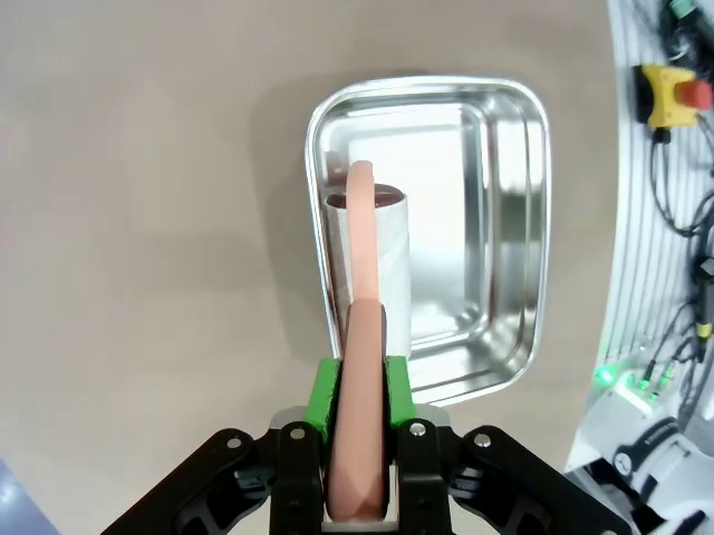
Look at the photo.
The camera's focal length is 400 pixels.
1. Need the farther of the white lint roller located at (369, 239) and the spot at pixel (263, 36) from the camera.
The spot at pixel (263, 36).
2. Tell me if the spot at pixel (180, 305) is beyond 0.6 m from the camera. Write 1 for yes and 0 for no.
0
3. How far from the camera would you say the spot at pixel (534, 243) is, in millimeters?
218 mm.
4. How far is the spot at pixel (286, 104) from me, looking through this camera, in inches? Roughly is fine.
8 in.
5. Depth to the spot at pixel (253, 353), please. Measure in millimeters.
265 mm.
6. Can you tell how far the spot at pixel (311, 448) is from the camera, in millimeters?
95 mm.
